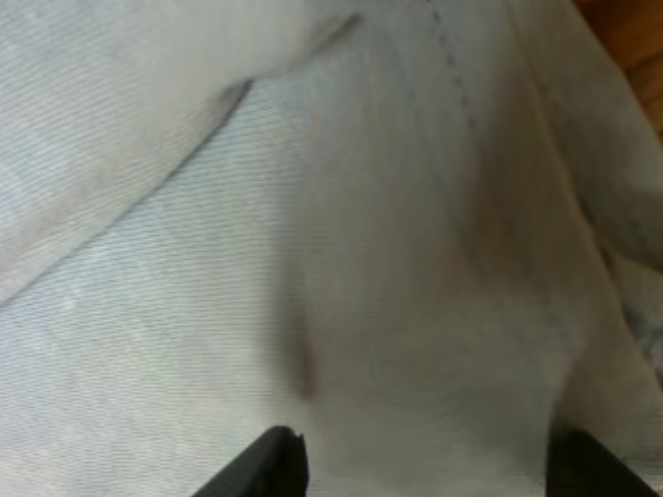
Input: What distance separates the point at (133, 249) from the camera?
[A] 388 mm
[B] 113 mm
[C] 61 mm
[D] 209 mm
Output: [B] 113 mm
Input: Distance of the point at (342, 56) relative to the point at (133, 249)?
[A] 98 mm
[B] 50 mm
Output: [B] 50 mm
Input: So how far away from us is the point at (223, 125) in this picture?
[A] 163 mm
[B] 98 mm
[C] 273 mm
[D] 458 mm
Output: [B] 98 mm
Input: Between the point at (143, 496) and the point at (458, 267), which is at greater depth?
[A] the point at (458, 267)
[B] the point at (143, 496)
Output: [B] the point at (143, 496)
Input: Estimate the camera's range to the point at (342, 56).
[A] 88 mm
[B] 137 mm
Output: [A] 88 mm
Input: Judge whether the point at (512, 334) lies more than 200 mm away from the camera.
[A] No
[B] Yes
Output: [A] No
